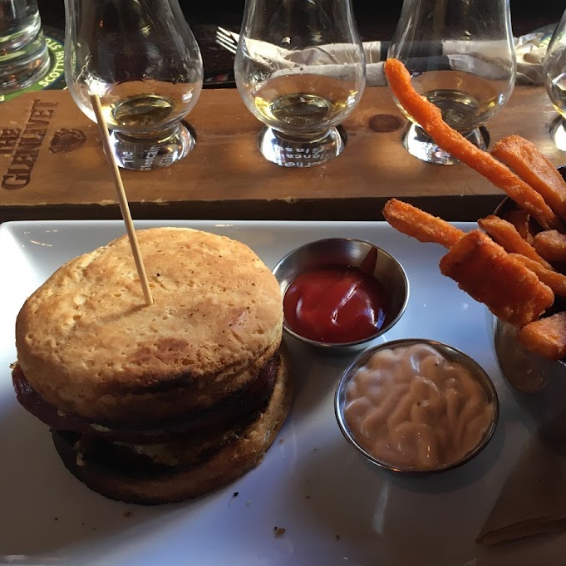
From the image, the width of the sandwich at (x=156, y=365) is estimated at 10.4 cm.
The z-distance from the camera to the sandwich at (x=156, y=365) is 40.3 cm.
